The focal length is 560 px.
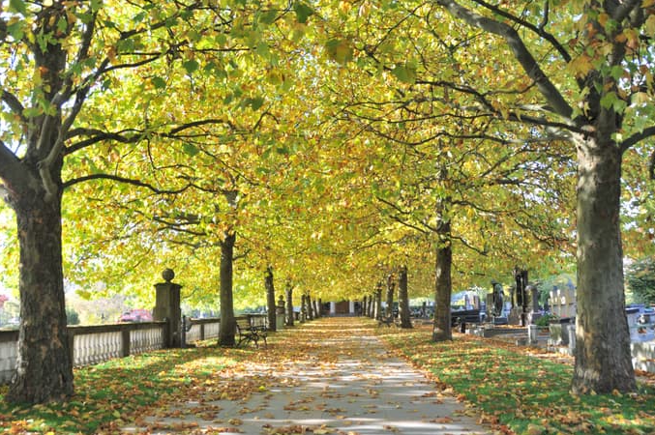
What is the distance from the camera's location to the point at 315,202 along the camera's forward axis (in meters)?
14.1

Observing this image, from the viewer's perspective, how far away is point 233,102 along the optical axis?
13049 millimetres

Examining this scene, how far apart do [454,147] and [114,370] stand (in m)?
8.99

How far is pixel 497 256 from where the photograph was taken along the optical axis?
22.1m

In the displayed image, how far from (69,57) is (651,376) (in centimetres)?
1151

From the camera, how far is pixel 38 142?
8.72 metres

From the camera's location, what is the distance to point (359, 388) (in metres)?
10.5

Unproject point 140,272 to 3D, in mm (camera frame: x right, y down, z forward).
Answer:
(-7721, 2260, 23195)

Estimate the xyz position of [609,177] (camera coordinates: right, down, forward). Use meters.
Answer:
(3.94, -0.56, 7.85)

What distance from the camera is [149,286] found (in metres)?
30.0

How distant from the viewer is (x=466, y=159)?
12208mm

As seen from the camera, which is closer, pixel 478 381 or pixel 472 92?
pixel 472 92

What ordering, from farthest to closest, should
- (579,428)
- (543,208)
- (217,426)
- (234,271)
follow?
(234,271), (543,208), (217,426), (579,428)

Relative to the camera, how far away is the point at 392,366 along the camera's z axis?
1419cm

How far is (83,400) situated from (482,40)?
10693 mm

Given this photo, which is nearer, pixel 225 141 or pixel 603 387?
pixel 603 387

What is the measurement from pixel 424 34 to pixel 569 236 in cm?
977

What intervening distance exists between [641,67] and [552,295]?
18198mm

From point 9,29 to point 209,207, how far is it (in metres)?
10.4

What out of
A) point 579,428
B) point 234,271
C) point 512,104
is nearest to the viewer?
point 579,428

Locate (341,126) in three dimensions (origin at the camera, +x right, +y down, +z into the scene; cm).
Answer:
(28, -187, 1147)

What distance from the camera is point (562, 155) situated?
48.2 feet
